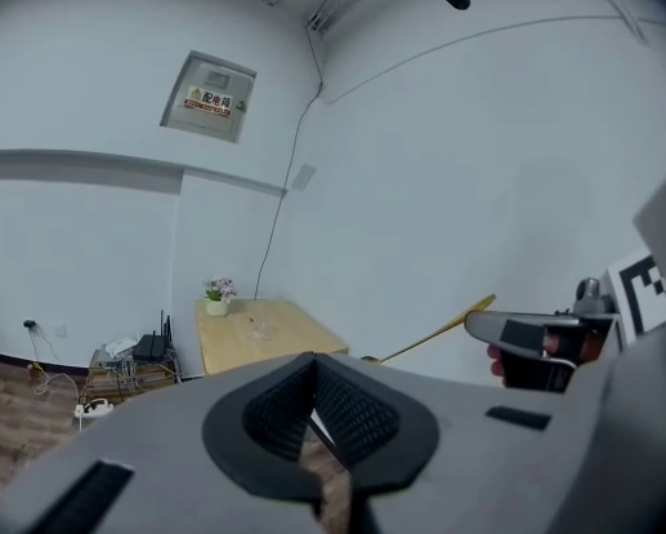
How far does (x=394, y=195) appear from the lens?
78.5 cm

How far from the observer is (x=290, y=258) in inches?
52.43

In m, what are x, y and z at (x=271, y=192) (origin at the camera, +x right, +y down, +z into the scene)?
(-0.409, -0.498, 1.205)

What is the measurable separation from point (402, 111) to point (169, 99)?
1243mm

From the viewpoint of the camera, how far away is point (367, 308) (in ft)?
2.827

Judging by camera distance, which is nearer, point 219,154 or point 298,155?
point 219,154

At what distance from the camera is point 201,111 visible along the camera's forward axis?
0.788 metres

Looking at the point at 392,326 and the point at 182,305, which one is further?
the point at 182,305

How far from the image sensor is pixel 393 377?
8.4cm

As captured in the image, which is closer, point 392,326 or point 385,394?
point 385,394

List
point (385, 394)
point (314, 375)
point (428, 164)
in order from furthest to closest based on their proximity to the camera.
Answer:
1. point (428, 164)
2. point (314, 375)
3. point (385, 394)

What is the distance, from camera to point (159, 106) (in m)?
0.602

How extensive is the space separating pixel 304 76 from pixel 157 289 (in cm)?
181.9

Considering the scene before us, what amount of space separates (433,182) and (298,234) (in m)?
0.877

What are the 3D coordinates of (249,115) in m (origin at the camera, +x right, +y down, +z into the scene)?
(-0.497, -0.936, 0.935)

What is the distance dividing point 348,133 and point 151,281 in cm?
149.3

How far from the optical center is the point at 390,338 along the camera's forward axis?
2.518 feet

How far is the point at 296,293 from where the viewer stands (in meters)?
1.256

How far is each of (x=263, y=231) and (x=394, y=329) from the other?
984 millimetres

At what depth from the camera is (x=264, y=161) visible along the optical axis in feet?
3.531

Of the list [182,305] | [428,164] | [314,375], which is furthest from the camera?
[182,305]

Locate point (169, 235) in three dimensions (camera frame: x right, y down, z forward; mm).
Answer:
(-982, -184, 930)

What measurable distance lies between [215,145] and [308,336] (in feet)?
3.808
